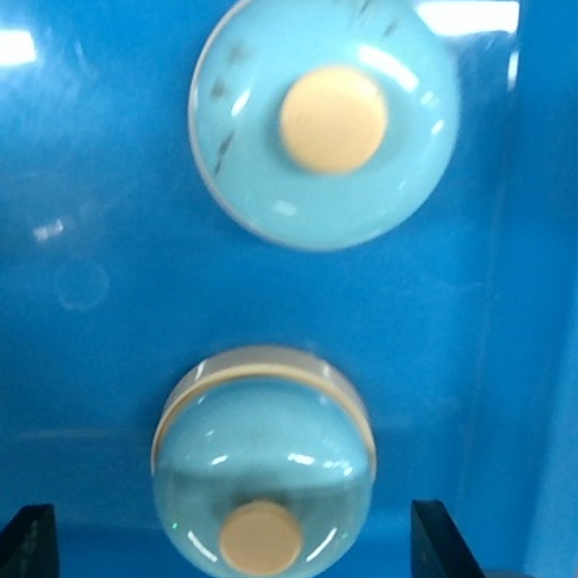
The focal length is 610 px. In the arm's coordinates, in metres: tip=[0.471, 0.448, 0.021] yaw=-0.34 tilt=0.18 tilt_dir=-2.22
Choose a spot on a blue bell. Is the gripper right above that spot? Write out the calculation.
Blue bell: pixel (264, 471)
Spot straight below the gripper: (233, 513)
Error right in the picture ≈ 0.010 m
Error up in the picture ≈ 0.024 m
Picture right, in the arm's axes = (cos(yaw), sin(yaw)) = (cos(-0.34), sin(-0.34)) = (0.943, -0.333)
Picture up, in the arm's axes = (-sin(yaw), cos(yaw)) = (0.333, 0.943)
Move = error right * picture right + error up * picture up = 0.010 * (0.943, -0.333) + 0.024 * (0.333, 0.943) = (0.017, 0.019) m
New position = tip + move = (0.471, 0.448) + (0.017, 0.019) = (0.488, 0.467) m
Distance to move = sqrt(0.017^2 + 0.019^2) = 0.025 m
Lined up (within 0.02 m)? 0.025 >= 0.02, so no
